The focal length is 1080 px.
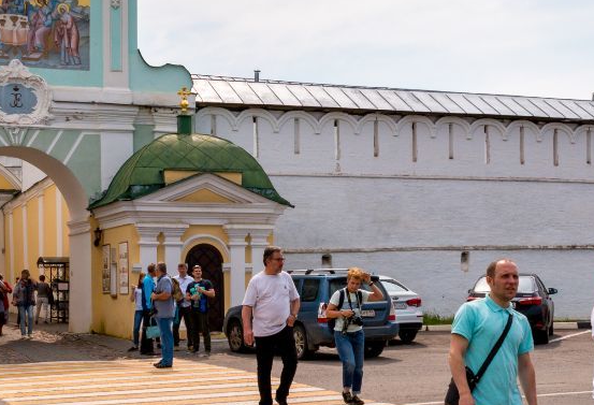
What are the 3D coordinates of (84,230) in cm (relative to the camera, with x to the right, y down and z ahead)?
(-576, 76, 2939)

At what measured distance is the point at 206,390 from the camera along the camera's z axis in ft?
48.7

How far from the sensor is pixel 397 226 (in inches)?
1230

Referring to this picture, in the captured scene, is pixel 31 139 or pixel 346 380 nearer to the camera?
pixel 346 380

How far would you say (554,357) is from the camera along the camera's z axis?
1937cm

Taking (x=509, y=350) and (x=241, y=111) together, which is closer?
(x=509, y=350)

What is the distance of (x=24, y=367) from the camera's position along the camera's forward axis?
19523 mm

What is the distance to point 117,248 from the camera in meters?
26.9

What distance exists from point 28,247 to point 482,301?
39888mm

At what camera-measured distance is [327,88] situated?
33.8 metres

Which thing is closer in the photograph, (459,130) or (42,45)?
(42,45)

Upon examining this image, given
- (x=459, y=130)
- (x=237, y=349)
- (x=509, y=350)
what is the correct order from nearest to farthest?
(x=509, y=350)
(x=237, y=349)
(x=459, y=130)

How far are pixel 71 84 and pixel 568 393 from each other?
1792cm

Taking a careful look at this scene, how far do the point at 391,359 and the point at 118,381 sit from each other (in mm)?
5351

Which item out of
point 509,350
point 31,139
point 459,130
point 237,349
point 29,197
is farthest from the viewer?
point 29,197

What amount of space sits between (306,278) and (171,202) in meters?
6.03

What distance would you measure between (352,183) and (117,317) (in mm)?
7901

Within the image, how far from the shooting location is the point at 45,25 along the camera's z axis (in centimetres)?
2761

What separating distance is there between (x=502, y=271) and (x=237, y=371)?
465 inches

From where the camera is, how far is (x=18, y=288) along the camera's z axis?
94.9 ft

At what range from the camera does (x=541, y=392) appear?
45.0 ft

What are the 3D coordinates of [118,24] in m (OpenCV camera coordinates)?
(-4.69, -4.69, 28.53)

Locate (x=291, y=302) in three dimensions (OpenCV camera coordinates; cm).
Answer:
(-6, 110, 1200)
